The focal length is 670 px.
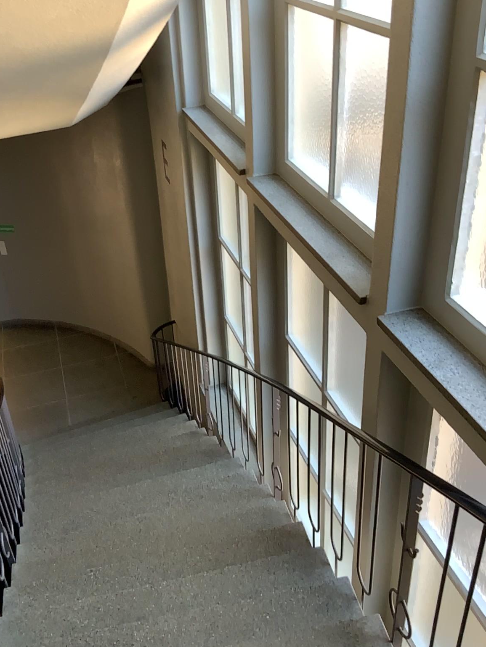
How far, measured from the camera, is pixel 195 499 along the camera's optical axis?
4465 mm

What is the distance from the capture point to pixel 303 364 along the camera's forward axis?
14.1ft

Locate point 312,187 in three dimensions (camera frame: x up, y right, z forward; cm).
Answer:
(73, 37, 359)

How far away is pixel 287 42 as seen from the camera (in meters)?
3.55

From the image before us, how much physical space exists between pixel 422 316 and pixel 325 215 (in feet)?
3.03

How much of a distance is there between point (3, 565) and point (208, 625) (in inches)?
50.0

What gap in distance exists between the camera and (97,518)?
4.33 meters

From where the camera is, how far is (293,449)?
13.2 feet

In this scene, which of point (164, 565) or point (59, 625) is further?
point (164, 565)

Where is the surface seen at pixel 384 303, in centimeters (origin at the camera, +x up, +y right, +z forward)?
(8, 56, 270)

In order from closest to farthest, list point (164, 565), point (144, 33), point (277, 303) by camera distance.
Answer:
point (164, 565) → point (144, 33) → point (277, 303)

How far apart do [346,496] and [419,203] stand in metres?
1.39

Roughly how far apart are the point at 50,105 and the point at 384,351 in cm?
321

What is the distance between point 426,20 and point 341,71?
2.98 ft

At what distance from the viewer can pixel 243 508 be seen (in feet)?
13.8

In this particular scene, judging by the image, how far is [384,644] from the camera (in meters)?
2.58

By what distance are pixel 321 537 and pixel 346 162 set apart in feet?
6.10

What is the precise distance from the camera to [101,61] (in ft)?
13.3

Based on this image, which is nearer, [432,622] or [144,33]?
[432,622]

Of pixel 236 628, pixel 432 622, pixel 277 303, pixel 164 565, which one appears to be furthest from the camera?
pixel 277 303

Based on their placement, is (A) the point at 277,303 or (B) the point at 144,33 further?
(A) the point at 277,303

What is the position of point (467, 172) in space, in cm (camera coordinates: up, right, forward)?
(52, 77, 231)

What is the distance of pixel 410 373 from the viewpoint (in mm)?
2607
